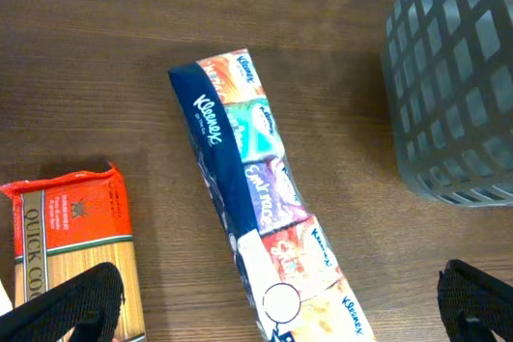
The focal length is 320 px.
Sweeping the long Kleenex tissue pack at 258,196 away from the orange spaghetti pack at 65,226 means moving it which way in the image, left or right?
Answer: right
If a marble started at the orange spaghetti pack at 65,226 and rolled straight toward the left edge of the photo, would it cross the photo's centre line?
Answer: no
